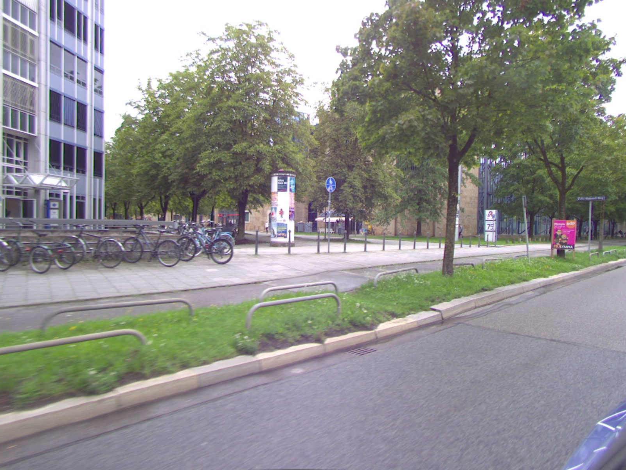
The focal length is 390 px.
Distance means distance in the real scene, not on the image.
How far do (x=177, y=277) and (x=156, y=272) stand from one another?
2.56 ft

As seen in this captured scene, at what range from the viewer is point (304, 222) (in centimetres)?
5887

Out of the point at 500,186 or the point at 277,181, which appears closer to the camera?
the point at 277,181

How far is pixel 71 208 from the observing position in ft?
88.8

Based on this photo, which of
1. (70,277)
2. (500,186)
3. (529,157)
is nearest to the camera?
(70,277)

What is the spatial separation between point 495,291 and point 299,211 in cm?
5390

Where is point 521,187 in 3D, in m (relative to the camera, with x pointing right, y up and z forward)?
(20.24, 4.42, 38.55)

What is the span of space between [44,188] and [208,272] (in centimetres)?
2049

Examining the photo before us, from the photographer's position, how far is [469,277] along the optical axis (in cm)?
971

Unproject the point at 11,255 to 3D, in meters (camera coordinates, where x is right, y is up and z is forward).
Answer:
(-6.63, -0.42, 8.31)

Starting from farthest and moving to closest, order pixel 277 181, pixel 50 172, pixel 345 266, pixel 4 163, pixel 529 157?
pixel 529 157
pixel 50 172
pixel 4 163
pixel 277 181
pixel 345 266

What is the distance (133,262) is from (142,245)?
1.65 ft

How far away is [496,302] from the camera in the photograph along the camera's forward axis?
8649mm

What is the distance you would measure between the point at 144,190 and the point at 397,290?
33751 mm

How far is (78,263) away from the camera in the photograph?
982cm

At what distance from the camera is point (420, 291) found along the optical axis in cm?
834

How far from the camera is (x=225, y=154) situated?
2209cm

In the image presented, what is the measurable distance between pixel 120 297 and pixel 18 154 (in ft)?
81.8

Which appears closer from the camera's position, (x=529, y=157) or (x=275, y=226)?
(x=275, y=226)

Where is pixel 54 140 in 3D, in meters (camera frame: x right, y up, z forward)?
(-17.16, 6.00, 25.07)

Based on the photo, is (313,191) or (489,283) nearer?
(489,283)

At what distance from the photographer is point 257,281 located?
29.7ft

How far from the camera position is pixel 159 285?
792 centimetres
